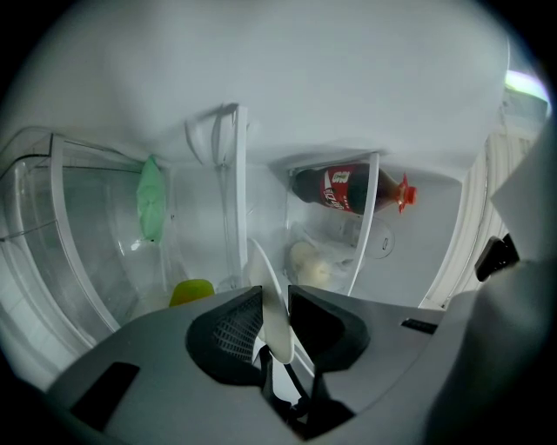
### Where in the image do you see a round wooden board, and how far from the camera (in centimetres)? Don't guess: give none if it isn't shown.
none

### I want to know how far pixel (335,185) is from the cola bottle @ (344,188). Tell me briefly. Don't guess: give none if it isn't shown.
2.1 centimeters

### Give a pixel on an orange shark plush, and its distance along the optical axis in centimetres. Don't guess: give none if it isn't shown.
none

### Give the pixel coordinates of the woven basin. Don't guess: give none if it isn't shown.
none

